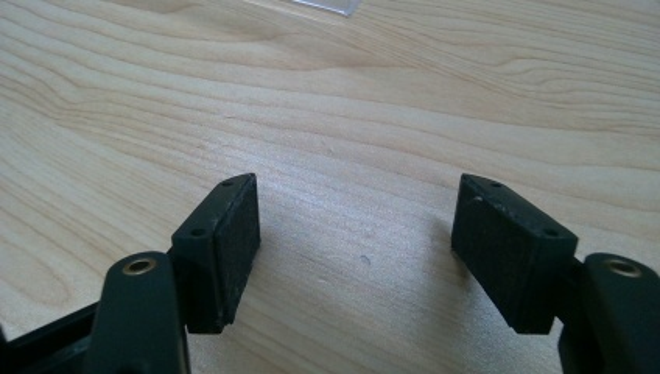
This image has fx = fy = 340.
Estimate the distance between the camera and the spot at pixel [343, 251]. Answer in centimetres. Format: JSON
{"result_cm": 11.0}
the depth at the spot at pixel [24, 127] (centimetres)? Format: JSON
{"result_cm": 13.4}
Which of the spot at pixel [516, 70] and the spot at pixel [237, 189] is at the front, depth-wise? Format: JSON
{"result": "spot at pixel [237, 189]"}
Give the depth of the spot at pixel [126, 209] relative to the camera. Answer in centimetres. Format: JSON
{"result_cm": 11.7}
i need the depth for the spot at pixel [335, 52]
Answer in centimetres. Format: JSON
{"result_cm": 15.3}
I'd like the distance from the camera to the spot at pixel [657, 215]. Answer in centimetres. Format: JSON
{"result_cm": 11.7}
